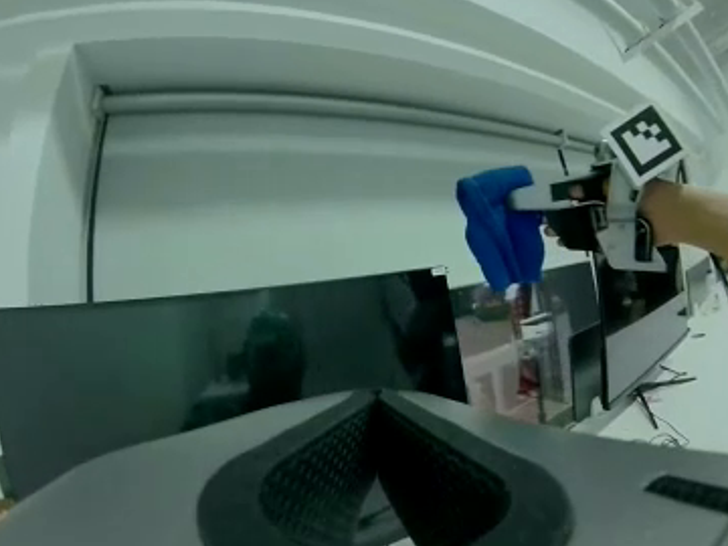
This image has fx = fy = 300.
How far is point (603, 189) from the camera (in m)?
0.270
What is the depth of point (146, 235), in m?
0.630
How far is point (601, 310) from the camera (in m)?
0.533
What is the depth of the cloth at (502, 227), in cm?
36.8
